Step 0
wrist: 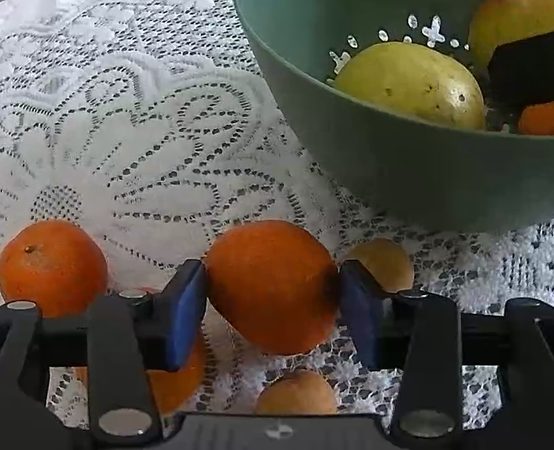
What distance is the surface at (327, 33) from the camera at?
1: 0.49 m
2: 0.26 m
2
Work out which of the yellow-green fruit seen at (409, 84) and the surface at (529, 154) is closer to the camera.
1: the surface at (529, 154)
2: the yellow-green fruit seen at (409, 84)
1
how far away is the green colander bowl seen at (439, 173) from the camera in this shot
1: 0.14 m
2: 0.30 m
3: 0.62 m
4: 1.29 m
1
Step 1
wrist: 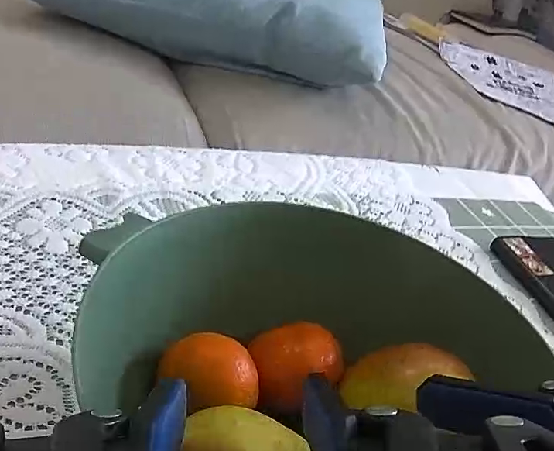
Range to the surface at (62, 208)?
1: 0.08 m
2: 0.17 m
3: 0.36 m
3
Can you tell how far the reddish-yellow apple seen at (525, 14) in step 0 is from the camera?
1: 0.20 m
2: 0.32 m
1
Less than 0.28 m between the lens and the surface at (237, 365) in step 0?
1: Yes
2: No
1
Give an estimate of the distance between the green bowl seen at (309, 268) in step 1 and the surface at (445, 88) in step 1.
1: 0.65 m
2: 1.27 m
1
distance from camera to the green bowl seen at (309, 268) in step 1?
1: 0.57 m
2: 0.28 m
2
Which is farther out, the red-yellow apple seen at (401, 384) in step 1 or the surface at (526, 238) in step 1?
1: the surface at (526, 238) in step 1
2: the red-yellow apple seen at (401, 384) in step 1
1
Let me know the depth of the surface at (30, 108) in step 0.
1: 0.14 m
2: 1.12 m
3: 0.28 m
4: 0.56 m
3
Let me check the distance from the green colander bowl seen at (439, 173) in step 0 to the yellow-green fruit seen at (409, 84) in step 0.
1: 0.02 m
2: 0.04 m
2
